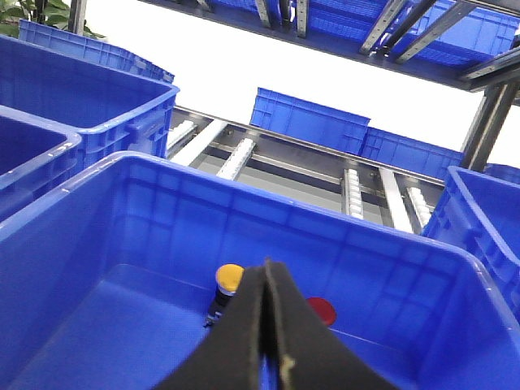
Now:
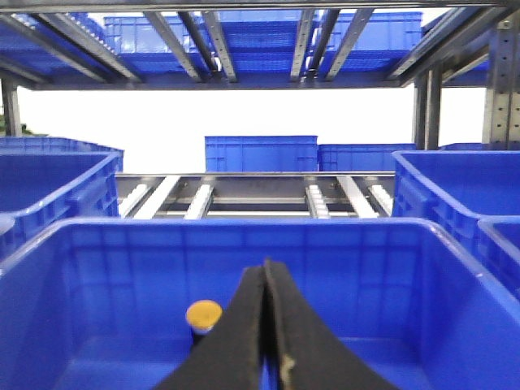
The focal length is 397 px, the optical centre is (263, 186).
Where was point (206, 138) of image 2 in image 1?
[259, 89]
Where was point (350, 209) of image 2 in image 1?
[384, 204]
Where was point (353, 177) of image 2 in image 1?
[395, 173]
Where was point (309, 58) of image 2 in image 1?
[387, 34]
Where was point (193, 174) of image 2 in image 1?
[240, 124]
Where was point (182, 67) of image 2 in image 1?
[255, 8]
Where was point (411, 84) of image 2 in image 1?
[481, 91]
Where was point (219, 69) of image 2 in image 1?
[291, 19]
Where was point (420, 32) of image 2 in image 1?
[511, 41]
